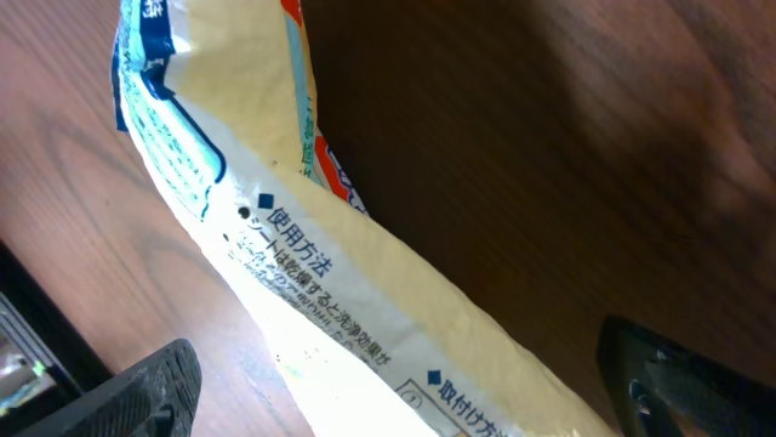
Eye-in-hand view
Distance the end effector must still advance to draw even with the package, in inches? 0.3 inches
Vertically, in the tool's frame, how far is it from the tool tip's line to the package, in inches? up: 2.5 inches
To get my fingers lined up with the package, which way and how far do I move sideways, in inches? left: 1.3 inches
